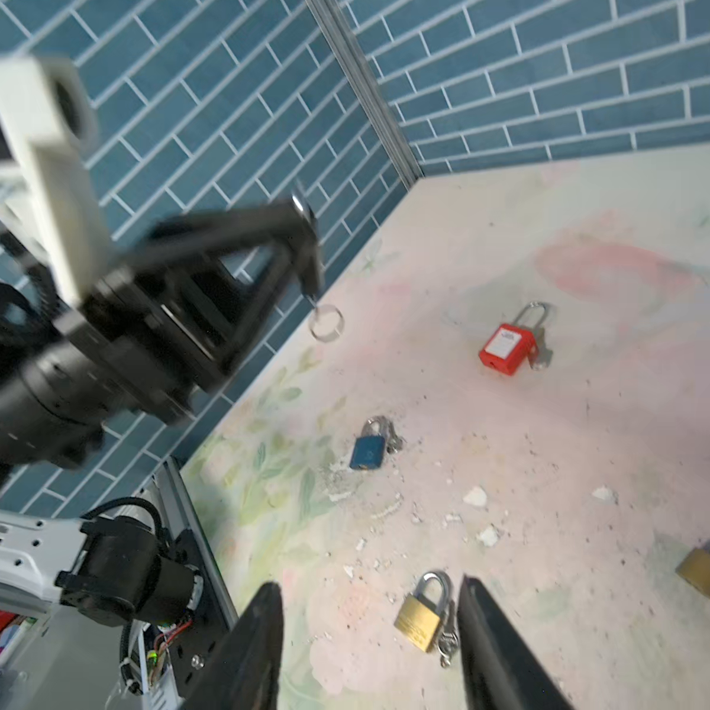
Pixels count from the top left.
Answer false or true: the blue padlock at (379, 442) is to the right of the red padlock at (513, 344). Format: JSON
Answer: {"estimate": "false"}
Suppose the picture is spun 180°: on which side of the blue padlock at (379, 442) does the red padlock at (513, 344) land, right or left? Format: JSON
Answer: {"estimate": "left"}
